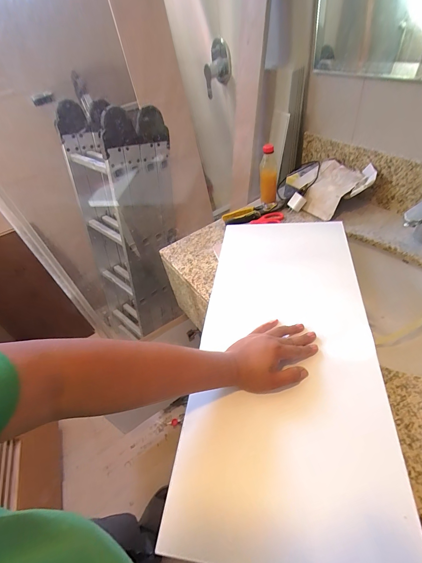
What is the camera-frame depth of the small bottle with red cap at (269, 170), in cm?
82.0
